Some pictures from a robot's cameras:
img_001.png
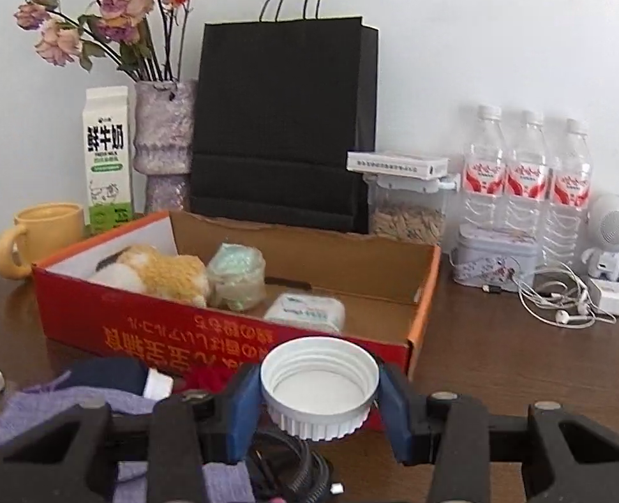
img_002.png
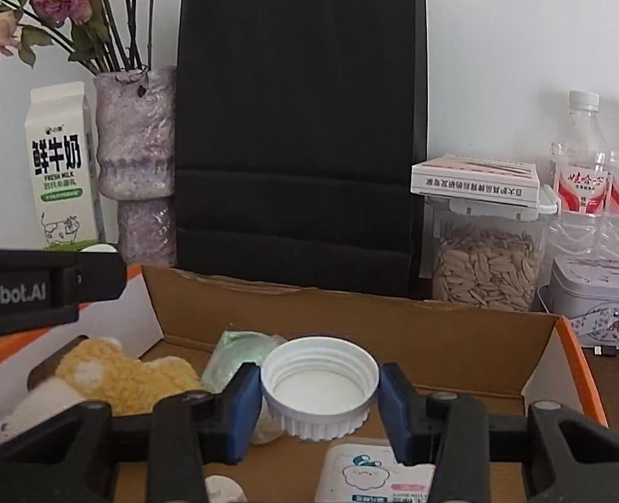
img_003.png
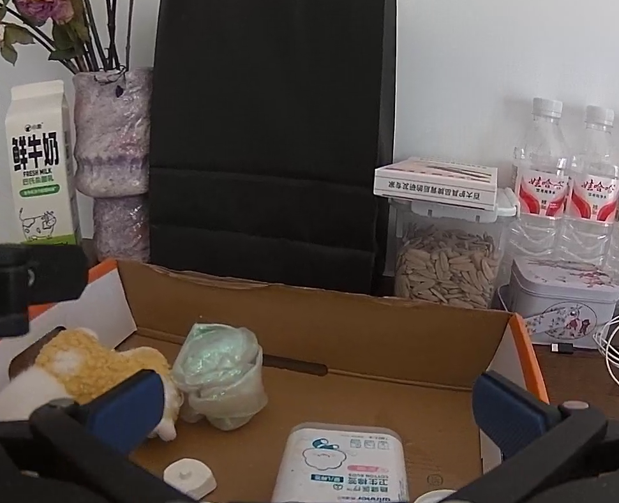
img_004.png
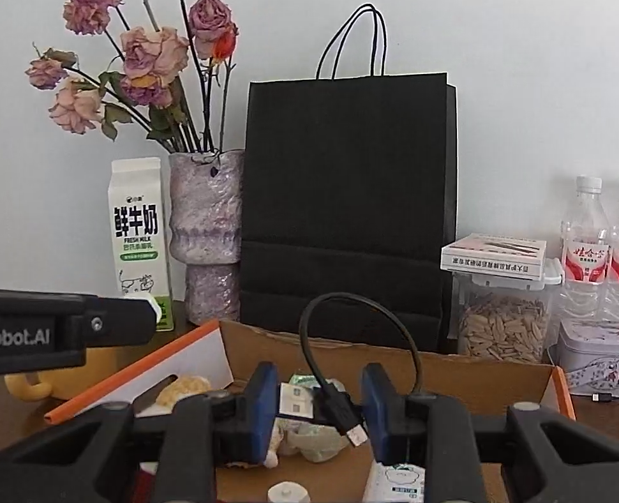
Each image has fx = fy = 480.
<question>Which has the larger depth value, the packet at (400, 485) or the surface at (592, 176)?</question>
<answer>the surface at (592, 176)</answer>
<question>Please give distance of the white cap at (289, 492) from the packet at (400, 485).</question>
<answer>0.082 m</answer>
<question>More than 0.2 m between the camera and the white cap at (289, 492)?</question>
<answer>yep</answer>
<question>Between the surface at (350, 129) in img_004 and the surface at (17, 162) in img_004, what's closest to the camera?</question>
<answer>the surface at (350, 129) in img_004</answer>
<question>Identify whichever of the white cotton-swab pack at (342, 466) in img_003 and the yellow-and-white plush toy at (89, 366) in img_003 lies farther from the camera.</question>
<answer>the yellow-and-white plush toy</answer>
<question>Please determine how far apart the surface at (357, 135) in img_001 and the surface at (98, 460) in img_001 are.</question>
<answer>0.568 m</answer>
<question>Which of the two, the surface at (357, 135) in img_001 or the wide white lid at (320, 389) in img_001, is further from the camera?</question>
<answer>the surface at (357, 135) in img_001</answer>
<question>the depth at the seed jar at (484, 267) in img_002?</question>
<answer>0.402 m</answer>
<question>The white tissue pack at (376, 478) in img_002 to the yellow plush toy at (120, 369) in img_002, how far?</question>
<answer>0.158 m</answer>
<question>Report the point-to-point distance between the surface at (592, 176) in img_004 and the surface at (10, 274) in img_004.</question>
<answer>1.236 m</answer>
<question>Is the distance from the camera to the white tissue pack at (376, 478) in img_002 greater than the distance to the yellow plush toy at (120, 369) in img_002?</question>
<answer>nope</answer>
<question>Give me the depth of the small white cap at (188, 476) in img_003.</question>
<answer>0.238 m</answer>
